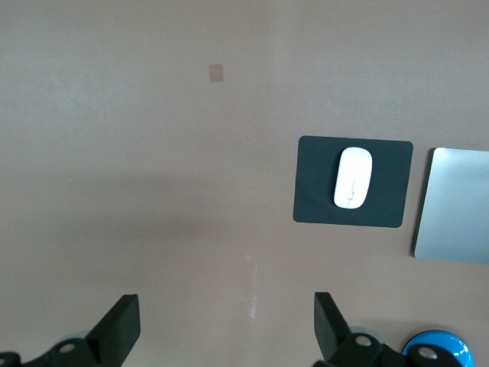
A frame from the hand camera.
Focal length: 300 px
Prompt: what correction lines the end effector up with the mouse @ column 355, row 160? horizontal and vertical
Reply in plain English.
Response: Before approaching the mouse @ column 355, row 160, the arm must first move 20.1 centimeters right and 7.6 centimeters up.

Prompt: How far should the end effector advance along its axis to be level with the mouse @ column 355, row 160? Reply in plain English.
Response: Only counting the approach direction, the mouse @ column 355, row 160 is forward of the fingertip plane by 36.3 centimeters.

